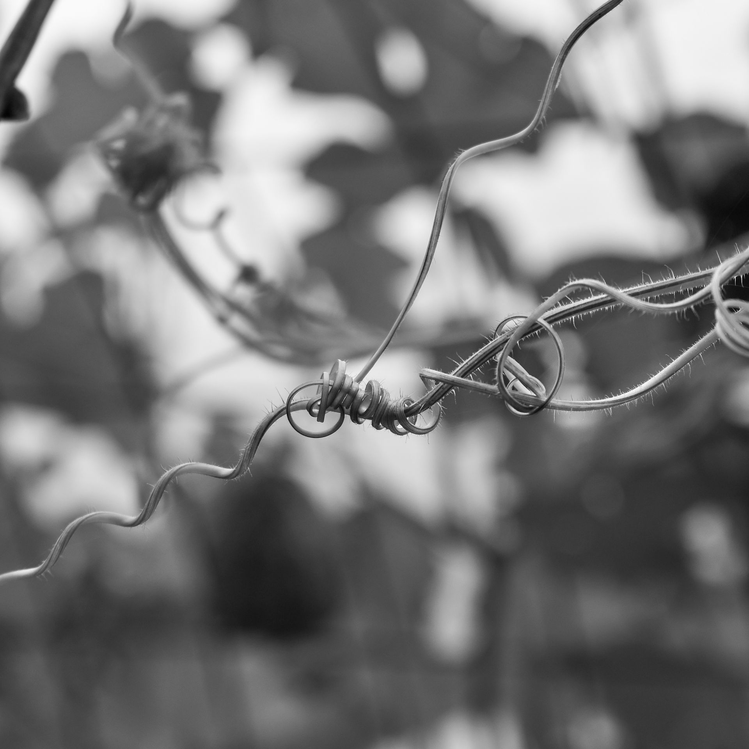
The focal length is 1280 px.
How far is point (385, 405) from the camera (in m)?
0.19
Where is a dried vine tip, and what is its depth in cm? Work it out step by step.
Location: (151, 150)
Edge pixels: (126, 196), (186, 95)
Apparent size = √((186 − 126)² + (196 − 95)²) = 117 px
Physical size ≈ 2.4 cm
Distance from the camera = focal length × physical size / apparent size = 1280 × 2.4 / 117 = 26.3 cm
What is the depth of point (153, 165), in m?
0.26
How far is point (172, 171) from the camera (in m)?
0.26
